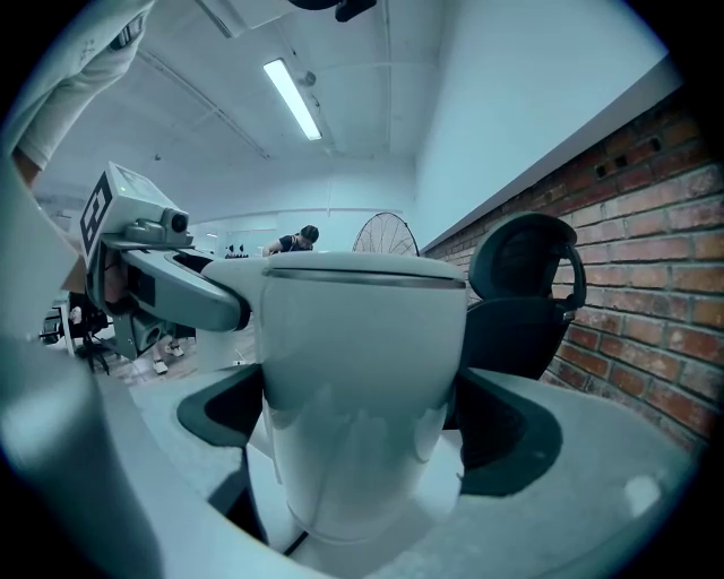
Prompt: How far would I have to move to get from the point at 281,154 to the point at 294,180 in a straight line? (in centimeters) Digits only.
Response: 77

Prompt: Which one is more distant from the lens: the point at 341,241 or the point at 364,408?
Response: point at 341,241

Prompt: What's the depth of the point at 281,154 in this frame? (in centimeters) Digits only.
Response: 281

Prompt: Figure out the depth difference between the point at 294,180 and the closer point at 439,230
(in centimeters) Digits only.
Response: 145

